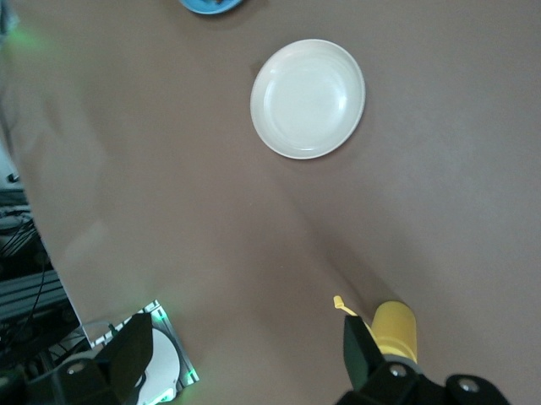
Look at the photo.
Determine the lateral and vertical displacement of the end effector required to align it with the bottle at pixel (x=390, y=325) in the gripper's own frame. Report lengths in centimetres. It's 17.1 cm right and 13.4 cm down.
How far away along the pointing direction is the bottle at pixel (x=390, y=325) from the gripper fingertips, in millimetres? 256 mm or so.
